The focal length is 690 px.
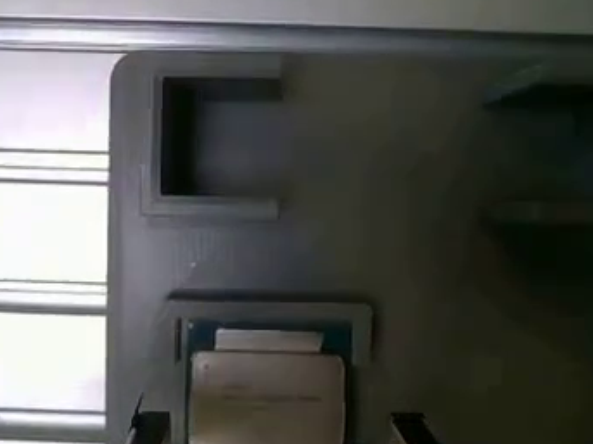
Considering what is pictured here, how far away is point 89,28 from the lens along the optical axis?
199mm

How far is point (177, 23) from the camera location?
20.1cm

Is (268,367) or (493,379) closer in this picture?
(268,367)

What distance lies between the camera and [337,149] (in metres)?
0.20

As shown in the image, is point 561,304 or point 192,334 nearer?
point 192,334

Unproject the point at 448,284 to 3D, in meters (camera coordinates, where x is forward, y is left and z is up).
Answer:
(0.204, -0.044, -0.018)

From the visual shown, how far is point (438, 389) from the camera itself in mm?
204

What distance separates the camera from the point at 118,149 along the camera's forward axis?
195mm

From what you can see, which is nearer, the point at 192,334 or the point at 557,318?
the point at 192,334

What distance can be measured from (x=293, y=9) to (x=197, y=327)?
97 millimetres

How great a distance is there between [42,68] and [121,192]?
45 mm

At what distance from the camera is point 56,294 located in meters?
0.20

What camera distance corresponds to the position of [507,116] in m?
0.20

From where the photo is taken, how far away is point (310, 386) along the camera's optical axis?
0.19 m

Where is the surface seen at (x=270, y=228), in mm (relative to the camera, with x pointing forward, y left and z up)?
(198, 8, -2)

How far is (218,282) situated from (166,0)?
85 mm

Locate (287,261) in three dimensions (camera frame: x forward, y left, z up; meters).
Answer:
(0.199, 0.003, -0.012)

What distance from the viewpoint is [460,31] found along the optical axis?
0.21 metres

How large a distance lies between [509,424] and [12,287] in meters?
0.15

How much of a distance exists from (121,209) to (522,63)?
0.12 m

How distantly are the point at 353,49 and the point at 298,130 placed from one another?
1.23 inches
